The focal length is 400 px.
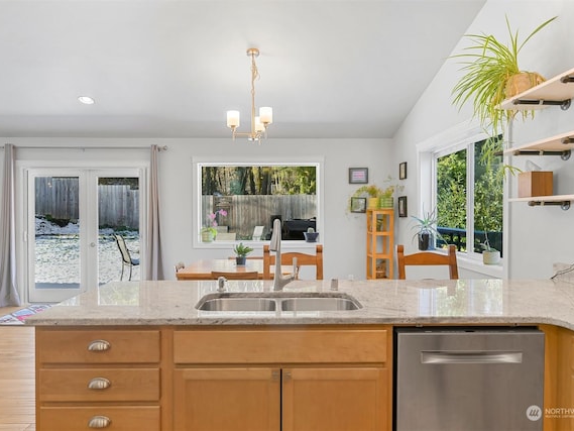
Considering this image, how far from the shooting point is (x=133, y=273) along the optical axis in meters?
5.44

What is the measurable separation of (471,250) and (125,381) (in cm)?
308

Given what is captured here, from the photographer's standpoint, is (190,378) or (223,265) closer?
(190,378)

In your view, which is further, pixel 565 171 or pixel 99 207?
pixel 99 207

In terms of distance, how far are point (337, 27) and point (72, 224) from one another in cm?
428

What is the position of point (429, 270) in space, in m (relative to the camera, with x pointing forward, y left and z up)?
(4.17, -1.46, -0.56)

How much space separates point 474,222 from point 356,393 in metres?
2.57

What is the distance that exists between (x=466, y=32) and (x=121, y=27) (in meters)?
2.92

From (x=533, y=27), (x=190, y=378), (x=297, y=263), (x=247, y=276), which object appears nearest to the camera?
(x=190, y=378)

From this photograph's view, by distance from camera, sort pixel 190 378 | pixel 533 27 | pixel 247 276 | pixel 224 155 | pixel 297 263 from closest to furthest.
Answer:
pixel 190 378 < pixel 297 263 < pixel 533 27 < pixel 247 276 < pixel 224 155

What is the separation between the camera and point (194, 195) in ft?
17.7

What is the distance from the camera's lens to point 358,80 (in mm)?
4118

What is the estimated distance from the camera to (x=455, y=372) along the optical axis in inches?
58.0

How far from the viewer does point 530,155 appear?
2375 millimetres

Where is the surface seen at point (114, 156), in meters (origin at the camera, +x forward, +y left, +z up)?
(5.34, 2.31, 0.78)

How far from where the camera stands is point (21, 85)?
411 centimetres

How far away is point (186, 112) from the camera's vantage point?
15.5 ft

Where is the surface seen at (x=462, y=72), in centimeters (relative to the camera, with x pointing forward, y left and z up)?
(345, -149, 122)

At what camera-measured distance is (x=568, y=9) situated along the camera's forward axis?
222cm

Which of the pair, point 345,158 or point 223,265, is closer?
point 223,265

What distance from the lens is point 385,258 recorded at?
5220 mm

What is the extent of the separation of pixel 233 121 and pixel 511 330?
2583mm

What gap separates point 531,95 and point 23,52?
4064mm
